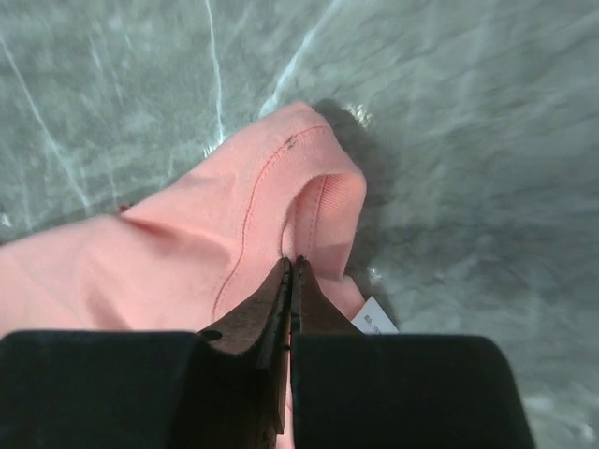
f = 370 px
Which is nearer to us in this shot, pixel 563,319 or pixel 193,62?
pixel 563,319
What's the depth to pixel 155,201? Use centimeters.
18.6 cm
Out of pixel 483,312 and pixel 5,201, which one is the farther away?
pixel 5,201
